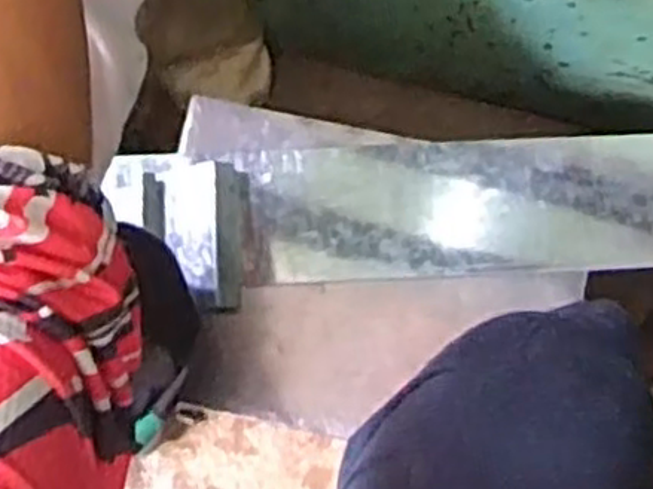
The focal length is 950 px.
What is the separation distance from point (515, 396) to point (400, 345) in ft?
0.956

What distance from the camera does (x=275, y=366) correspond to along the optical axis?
734mm

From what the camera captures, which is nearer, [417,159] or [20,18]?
[20,18]

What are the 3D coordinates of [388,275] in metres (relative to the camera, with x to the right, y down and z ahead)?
(0.049, 0.024, 0.746)

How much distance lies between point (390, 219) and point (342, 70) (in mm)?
302

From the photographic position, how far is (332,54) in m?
0.983

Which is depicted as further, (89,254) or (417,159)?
(417,159)

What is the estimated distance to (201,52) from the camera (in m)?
0.843

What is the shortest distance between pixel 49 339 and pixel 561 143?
516mm

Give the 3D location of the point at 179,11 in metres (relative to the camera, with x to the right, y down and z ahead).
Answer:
(-0.123, -0.196, 0.806)

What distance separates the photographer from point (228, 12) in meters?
0.825

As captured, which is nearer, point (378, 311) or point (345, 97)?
point (378, 311)

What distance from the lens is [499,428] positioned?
17.80 inches

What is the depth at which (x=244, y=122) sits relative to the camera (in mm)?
761

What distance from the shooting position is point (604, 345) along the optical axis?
1.467 feet

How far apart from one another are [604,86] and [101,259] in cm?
59.8

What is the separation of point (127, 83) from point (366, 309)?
0.878 feet

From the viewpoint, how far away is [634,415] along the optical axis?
445 mm

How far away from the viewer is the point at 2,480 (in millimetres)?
280

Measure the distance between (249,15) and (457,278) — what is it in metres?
0.299

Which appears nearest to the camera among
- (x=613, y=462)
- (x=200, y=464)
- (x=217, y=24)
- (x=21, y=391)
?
(x=21, y=391)

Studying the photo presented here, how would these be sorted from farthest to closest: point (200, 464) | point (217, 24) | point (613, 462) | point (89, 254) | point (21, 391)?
point (200, 464)
point (217, 24)
point (613, 462)
point (89, 254)
point (21, 391)

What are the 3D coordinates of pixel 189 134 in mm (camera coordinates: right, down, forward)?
(-108, -88, 771)
